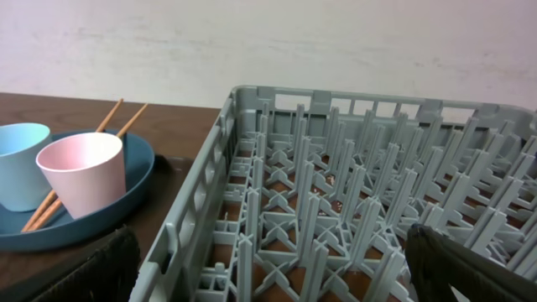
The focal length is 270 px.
Question: To be horizontally centred in the wrist-camera photo, does the pale pink cup at pixel column 71, row 156 need to move right or left?
Answer: right

Question: With the gripper fixed, is moving the dark blue plate at pixel column 65, row 231 to the right what it would take to align them?
Answer: yes

Question: Need to move the gripper away from the light blue cup at pixel column 25, row 137 — which way sideways should it go?
Answer: right

Question: Starting from the light blue cup at pixel column 25, row 137, which way in the image do you go to reach the dark blue plate at pixel column 65, row 231: up or down?
Answer: down

Question: The pale pink cup at pixel column 71, row 156 is the goal: which vertical direction on screen gets the dark blue plate at pixel column 65, row 231 there?
Answer: up

Question: After the gripper moves 9 cm in its pointing direction, are the fingertips short of the point level with the light blue cup at pixel column 25, row 137?
Answer: yes

